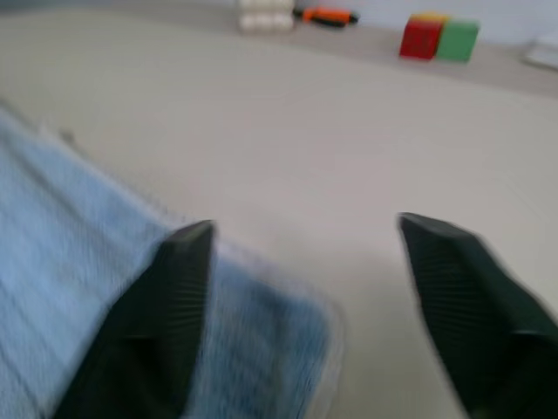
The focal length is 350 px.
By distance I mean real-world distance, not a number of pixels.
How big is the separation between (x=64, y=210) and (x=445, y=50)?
44.9cm

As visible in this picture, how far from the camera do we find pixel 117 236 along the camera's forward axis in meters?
0.167

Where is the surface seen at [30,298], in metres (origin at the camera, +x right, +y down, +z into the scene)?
(-0.103, 0.038, 0.143)

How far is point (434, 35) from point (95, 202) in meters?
0.421

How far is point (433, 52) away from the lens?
0.432m

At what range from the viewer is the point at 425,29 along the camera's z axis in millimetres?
415

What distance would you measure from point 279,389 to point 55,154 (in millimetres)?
218

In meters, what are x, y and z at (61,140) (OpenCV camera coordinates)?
(-0.159, -0.049, 0.252)

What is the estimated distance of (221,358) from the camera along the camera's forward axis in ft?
0.357

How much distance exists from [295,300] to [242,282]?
22mm

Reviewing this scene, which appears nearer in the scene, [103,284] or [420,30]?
[103,284]

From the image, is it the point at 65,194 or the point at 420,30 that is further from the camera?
the point at 420,30

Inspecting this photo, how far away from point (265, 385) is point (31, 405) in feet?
0.256

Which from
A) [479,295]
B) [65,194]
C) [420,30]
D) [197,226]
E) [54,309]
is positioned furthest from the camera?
[420,30]

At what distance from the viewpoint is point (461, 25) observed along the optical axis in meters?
0.408

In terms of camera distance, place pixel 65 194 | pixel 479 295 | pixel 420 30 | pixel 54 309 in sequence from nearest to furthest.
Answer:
1. pixel 479 295
2. pixel 54 309
3. pixel 65 194
4. pixel 420 30

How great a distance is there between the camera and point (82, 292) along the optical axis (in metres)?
0.143

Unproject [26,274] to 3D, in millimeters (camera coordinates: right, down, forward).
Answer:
(-111, 29, 151)

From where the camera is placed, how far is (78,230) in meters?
0.172

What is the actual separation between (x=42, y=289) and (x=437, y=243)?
0.154 m

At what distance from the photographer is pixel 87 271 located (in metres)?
0.151

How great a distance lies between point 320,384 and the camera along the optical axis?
0.103m

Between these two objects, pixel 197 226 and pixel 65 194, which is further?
pixel 65 194
